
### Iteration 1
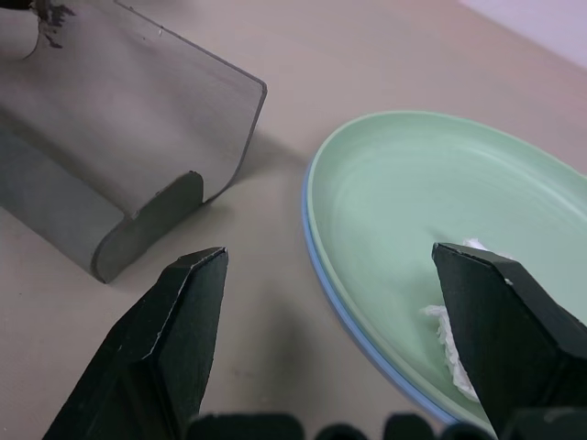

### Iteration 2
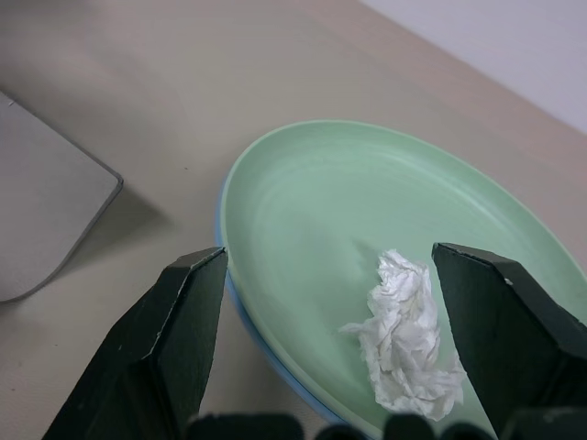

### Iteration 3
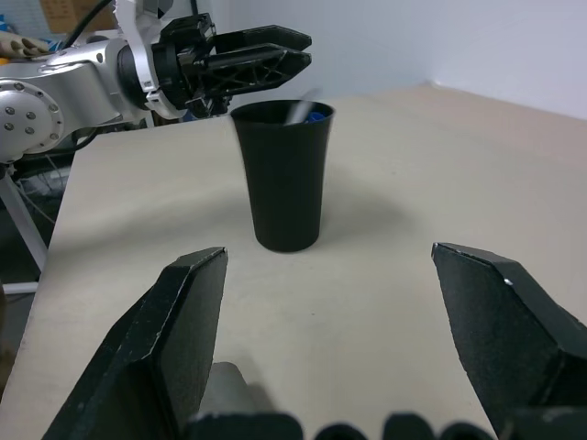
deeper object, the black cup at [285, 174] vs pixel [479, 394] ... black cup at [285, 174]
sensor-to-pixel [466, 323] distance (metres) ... 0.085
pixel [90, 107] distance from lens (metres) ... 0.253
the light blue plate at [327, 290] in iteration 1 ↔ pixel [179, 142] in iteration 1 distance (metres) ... 0.098
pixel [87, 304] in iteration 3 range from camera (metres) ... 0.259
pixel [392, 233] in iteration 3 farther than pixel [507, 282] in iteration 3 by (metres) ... 0.245
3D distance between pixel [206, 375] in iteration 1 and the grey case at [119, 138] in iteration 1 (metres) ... 0.131
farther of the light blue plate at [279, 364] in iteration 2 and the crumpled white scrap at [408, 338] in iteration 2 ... crumpled white scrap
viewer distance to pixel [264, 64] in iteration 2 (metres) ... 0.293
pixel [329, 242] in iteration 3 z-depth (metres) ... 0.307
